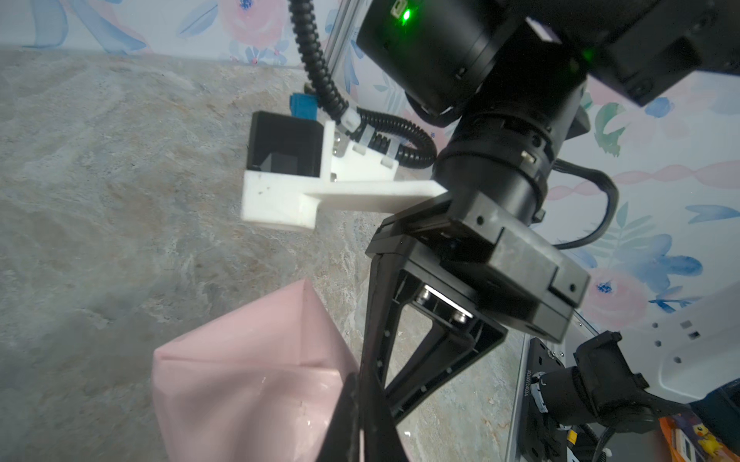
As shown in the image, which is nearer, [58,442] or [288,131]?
[288,131]

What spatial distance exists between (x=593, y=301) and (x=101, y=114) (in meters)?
0.913

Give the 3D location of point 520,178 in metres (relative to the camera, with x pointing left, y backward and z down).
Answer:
(-0.074, -0.122, -0.025)

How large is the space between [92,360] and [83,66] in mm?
354

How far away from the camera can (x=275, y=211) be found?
11.1 centimetres

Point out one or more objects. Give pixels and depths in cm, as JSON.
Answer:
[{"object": "paper", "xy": [248, 380], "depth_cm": 11.4}]

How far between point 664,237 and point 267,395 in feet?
2.315

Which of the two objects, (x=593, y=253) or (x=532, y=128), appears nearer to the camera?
(x=532, y=128)

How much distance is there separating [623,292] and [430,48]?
0.697 meters

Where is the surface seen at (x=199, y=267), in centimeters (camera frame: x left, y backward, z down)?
(16.8, -26.4, 3.0)

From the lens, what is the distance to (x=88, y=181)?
0.848ft

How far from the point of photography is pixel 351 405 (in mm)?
76

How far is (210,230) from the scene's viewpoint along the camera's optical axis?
29.2 cm

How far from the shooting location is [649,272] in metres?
0.511

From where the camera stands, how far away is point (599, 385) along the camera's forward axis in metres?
0.305

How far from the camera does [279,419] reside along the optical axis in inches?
4.39

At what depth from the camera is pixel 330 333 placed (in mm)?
141

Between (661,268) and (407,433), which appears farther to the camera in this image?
(661,268)
